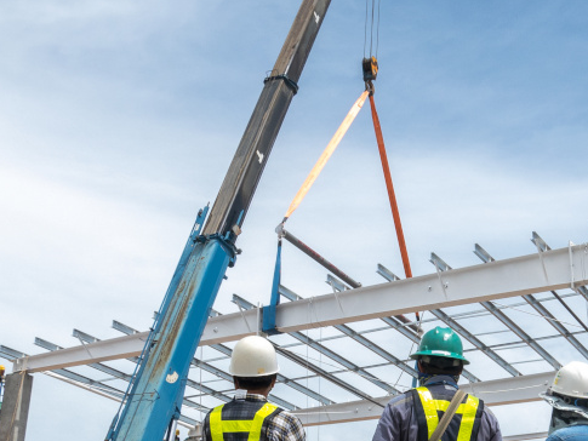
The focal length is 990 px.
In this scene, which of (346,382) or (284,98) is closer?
(284,98)

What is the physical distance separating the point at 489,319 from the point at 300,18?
4.96m

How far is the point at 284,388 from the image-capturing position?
18.5 meters

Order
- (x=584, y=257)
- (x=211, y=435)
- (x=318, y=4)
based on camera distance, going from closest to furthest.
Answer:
(x=211, y=435), (x=584, y=257), (x=318, y=4)

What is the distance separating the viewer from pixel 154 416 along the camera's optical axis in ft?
35.2

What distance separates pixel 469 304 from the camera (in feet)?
43.5

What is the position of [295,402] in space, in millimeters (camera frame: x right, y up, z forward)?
(16, -3425, 18673)

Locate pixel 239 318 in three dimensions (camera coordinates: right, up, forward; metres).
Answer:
(-0.80, -1.48, 15.23)

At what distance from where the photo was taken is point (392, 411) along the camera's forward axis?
4.54 m

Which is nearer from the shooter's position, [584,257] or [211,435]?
[211,435]

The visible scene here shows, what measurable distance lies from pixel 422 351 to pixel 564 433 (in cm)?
84

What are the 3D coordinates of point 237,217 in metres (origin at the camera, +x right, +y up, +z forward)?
(-0.66, 0.02, 12.25)

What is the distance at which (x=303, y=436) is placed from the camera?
15.0 ft

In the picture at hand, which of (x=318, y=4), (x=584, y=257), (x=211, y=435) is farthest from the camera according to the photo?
(x=318, y=4)

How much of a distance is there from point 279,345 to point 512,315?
3871 millimetres

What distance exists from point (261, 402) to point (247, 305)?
10.3 meters

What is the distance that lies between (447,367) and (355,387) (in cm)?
1259

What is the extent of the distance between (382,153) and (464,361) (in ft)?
34.9

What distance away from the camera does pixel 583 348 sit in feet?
47.6

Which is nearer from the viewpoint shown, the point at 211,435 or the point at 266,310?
the point at 211,435

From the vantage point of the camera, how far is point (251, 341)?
5.02 metres

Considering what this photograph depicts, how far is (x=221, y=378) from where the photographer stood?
17.3 metres

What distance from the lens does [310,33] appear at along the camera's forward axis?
1422cm
